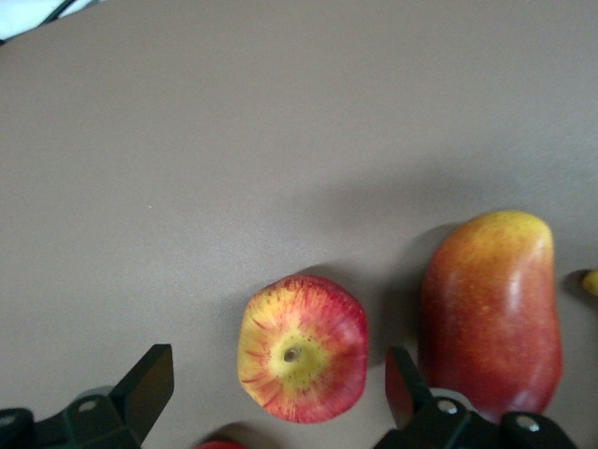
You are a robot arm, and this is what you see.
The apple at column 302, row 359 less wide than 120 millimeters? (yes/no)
Yes
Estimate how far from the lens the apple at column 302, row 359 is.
Around 167 millimeters.
